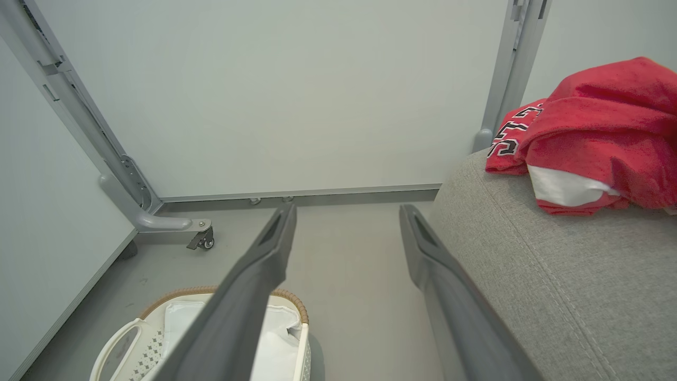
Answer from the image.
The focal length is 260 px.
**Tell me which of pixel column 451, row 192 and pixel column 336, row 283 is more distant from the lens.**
That's pixel column 336, row 283.

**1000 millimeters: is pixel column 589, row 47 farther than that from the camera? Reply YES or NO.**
NO

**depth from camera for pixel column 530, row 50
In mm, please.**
The camera is 516 millimeters from pixel column 530, row 50.

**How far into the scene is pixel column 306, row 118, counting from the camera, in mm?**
Depth: 631 millimeters.

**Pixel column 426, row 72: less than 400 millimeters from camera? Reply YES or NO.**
NO

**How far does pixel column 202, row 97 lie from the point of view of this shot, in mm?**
Roughly 608 millimeters.

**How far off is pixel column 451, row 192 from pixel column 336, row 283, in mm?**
Straight line: 353 millimeters.

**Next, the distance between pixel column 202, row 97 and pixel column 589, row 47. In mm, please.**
Around 846 millimeters.

